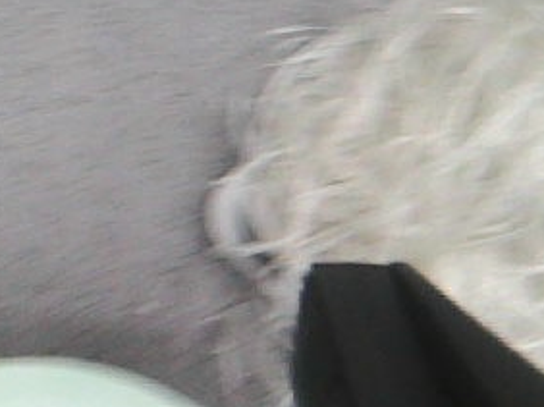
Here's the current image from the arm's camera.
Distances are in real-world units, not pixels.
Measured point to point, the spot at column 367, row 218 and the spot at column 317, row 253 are 2 centimetres apart.
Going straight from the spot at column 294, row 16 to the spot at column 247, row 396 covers 17 centimetres.
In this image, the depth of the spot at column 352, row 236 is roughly 33 centimetres.
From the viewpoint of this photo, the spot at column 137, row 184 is 36 centimetres away.
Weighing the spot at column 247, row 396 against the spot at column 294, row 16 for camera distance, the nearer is the spot at column 247, row 396.
